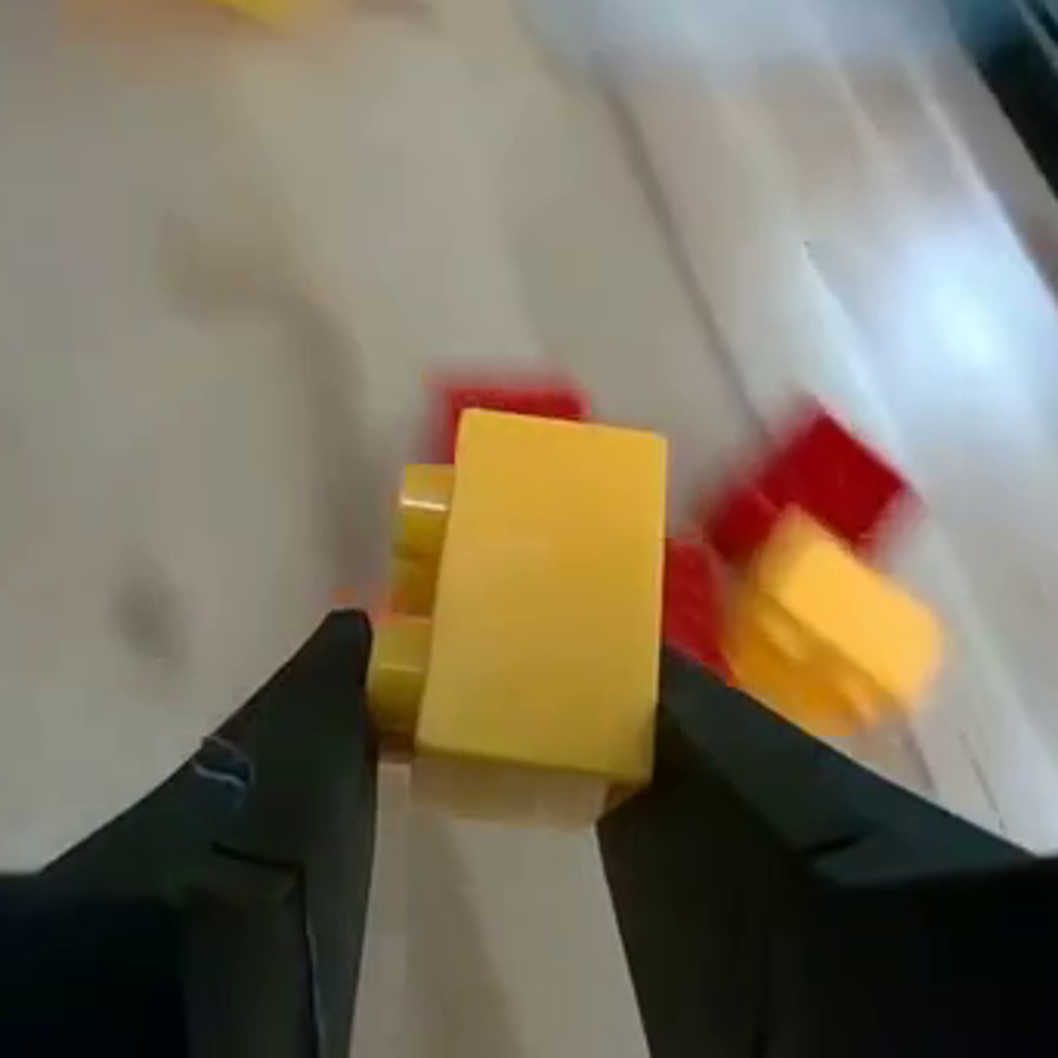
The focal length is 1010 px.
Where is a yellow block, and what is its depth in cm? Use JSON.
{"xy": [833, 638], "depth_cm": 17.8}
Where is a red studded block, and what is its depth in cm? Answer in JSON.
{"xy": [821, 474], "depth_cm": 20.6}
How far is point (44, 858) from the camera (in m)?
0.164
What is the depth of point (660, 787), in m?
0.080
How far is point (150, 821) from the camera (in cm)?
6.3
